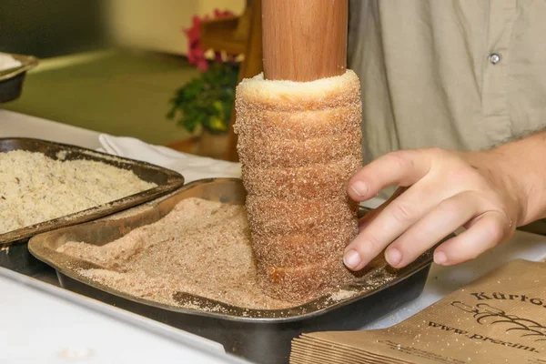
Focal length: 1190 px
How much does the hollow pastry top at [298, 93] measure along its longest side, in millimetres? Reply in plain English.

The object referred to as the hollow pastry top at [298, 93] is roughly 95 millimetres long.

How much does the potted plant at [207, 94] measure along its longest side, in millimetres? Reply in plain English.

The object referred to as the potted plant at [207, 94] is roughly 338 millimetres long.

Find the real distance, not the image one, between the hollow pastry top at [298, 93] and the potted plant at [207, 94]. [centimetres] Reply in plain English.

The segment joining the hollow pastry top at [298, 93] and the potted plant at [207, 94] has a length of 200.6 centimetres.

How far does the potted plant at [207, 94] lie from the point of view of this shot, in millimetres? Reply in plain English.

Looking through the camera, the potted plant at [207, 94] is about 2918 millimetres away.

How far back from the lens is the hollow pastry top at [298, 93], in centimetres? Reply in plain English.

Seen from the camera, the hollow pastry top at [298, 93] lies at a depth of 92.5 centimetres.

